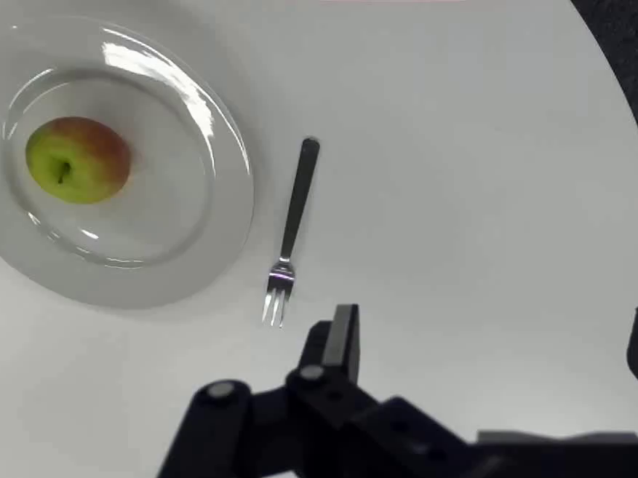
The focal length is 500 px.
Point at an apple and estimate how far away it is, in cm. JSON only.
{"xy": [78, 160], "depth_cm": 37.3}
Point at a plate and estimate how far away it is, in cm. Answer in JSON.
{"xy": [234, 196], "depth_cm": 44.4}
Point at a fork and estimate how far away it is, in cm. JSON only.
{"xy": [290, 233], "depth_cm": 47.4}
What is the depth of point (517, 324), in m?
0.534
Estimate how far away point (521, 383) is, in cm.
56.6
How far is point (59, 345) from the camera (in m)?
0.518
